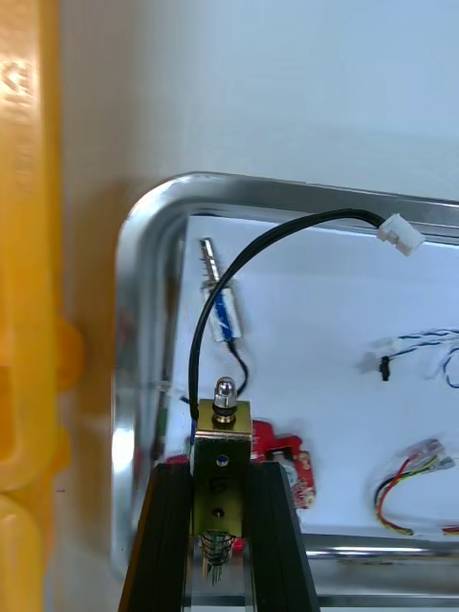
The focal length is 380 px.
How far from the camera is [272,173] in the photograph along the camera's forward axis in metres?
0.183

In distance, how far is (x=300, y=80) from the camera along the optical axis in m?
0.172

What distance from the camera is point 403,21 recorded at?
0.167m

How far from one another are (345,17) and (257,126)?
0.059m

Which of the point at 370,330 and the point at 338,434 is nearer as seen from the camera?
the point at 370,330

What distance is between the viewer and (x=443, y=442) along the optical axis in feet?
0.788

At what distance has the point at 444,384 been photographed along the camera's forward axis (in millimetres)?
226

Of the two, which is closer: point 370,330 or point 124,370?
point 124,370

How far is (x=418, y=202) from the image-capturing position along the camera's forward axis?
16.0 centimetres

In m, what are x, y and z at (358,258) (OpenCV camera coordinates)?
(0.072, -0.020, 0.197)

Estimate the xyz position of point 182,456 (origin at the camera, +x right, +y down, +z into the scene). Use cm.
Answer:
(-2.4, 9.8, 23.0)

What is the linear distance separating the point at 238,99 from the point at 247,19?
3.2 cm

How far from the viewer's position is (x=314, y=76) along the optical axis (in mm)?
171

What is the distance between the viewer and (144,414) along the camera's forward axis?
0.659 ft

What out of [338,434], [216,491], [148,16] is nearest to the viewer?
[216,491]

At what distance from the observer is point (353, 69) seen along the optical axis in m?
0.172

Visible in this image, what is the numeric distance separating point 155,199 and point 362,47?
11.8 centimetres

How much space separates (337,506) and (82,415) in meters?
0.178

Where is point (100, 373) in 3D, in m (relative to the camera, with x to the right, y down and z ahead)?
(-0.068, 0.043, 0.212)

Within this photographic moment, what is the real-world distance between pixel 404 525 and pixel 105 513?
207mm

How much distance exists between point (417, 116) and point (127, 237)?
0.490 ft

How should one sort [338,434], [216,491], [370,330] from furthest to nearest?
1. [338,434]
2. [370,330]
3. [216,491]
